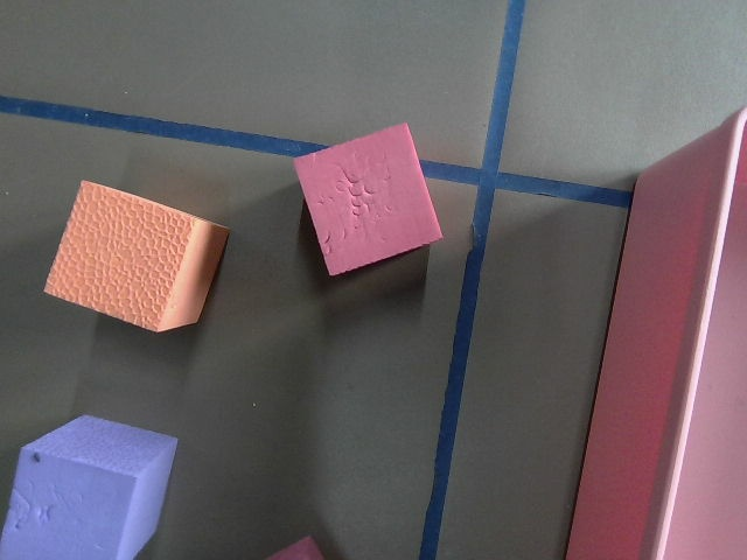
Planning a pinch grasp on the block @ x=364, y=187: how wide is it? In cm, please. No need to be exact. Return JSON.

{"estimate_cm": 6}

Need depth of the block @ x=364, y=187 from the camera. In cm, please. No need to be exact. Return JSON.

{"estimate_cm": 27}

